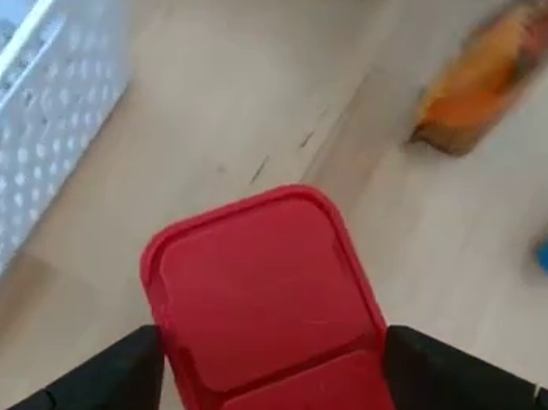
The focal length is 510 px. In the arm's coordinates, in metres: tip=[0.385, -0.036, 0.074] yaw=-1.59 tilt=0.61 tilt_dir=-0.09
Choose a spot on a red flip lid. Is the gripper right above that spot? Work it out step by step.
Red flip lid: pixel (274, 346)
Going straight down, the gripper lands at: (278, 352)
Offset right in the image ≈ -0.001 m
Offset up in the image ≈ 0.001 m
Image right, in the arm's axes = (cos(yaw), sin(yaw)) = (cos(-1.59), sin(-1.59)) = (-0.019, -1.000)
Image up, in the arm's axes = (-sin(yaw), cos(yaw)) = (1.000, -0.019)
Move = offset right × image right + offset up × image up = -0.001 × (-0.019, -1.000) + 0.001 × (1.000, -0.019) = (0.001, 0.001) m
Goal = tip + move = (0.385, -0.036) + (0.001, 0.001) = (0.386, -0.035) m
Distance to move = √(0.001² + 0.001²) = 0.001 m
Lined up (within 0.02 m)? 0.001 < 0.02, so yes
